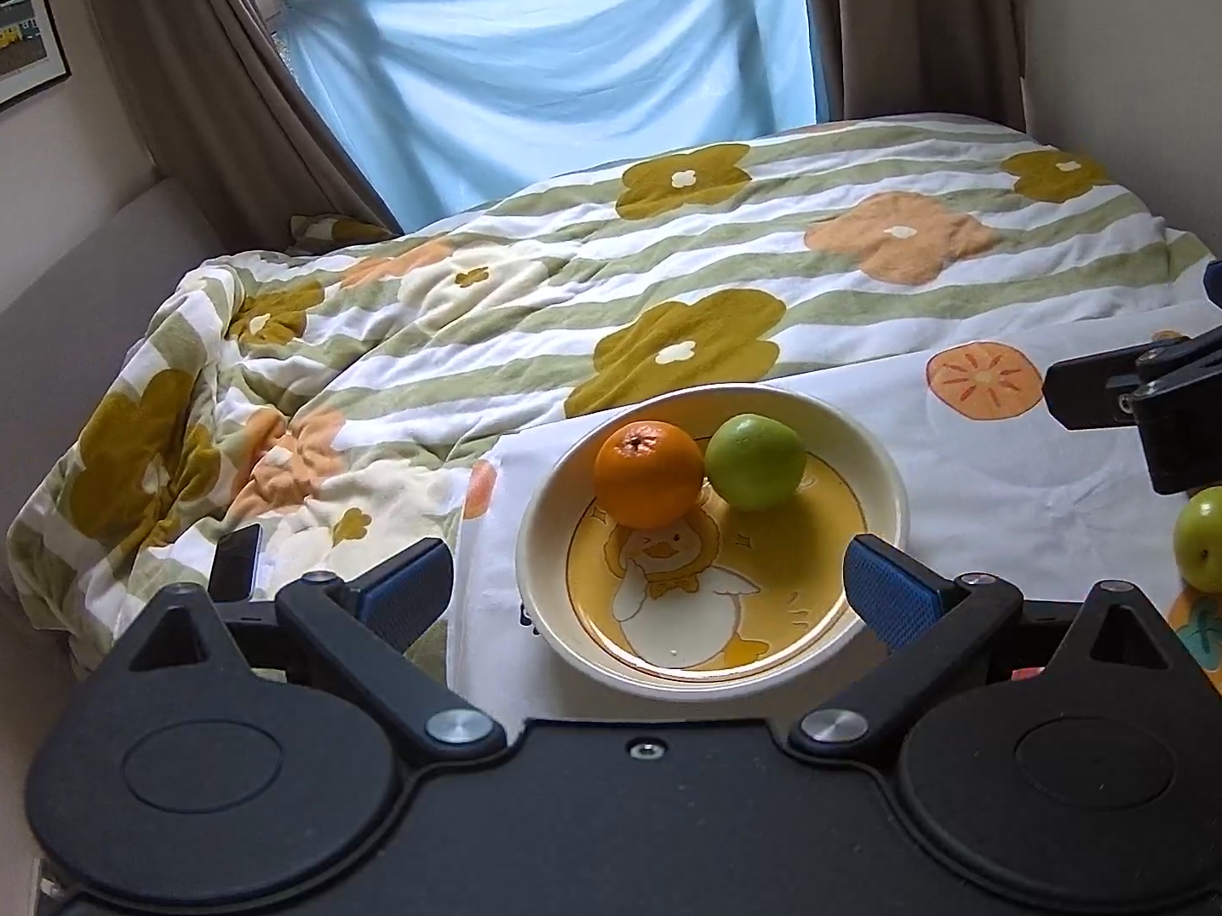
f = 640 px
Prompt: What would you say the width of the green apple at (756, 461) is?
a) 0.052 m b) 0.028 m
Response: a

Prompt: Kindly provide the distance between the yellow duck plate at (892, 490) and the fruit-print cloth at (1041, 482).
a) 0.106 m b) 0.030 m c) 0.056 m d) 0.016 m
Response: a

Prompt: How far apart, point to point, are the green apple at (756, 461) and the orange at (646, 474)?
a) 0.119 m b) 0.057 m c) 0.082 m
Response: b

